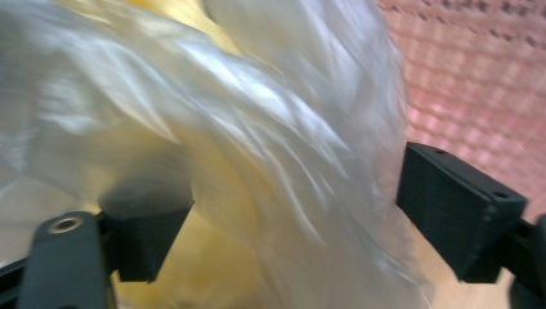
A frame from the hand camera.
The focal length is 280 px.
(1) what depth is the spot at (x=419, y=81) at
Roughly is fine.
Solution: About 276 mm
